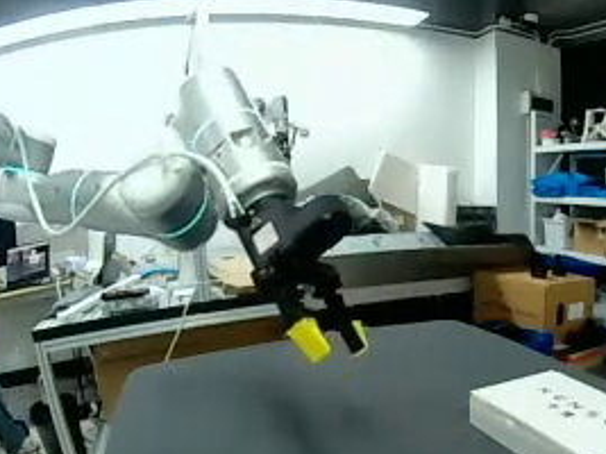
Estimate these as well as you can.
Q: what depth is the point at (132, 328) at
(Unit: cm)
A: 148.9 centimetres.
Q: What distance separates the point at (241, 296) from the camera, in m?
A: 1.602 metres.
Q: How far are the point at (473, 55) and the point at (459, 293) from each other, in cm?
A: 246.3 centimetres.
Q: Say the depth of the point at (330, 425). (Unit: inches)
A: 22.3 inches.
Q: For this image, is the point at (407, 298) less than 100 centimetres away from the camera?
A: No.
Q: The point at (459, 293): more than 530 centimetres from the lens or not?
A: No.
